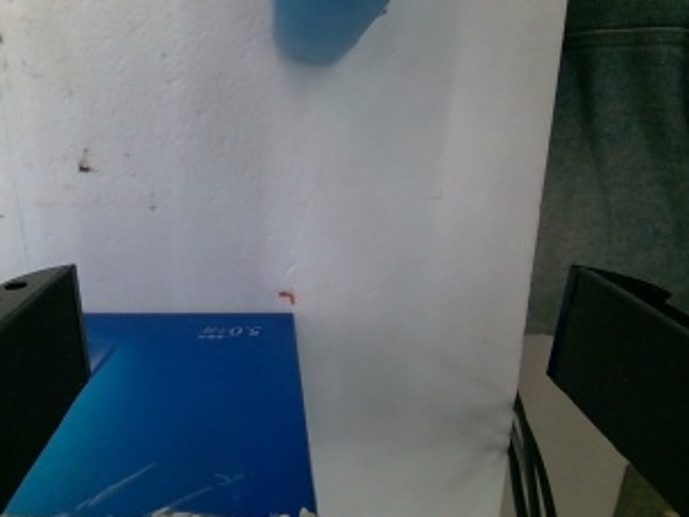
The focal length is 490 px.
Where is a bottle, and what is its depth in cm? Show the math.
Position in the image: (327, 28)
Edge pixels: (273, 32), (363, 32)
Size in the image = 363 − 273 = 90 px
True size ≈ 4.7 cm
Distance from the camera = focal length × true size ÷ size in the image = 490 × 4.7 ÷ 90 = 25.6 cm
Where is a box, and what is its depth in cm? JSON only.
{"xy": [180, 418], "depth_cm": 18.8}
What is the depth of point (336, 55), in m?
0.256
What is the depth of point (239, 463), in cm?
16.2
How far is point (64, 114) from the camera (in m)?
0.263
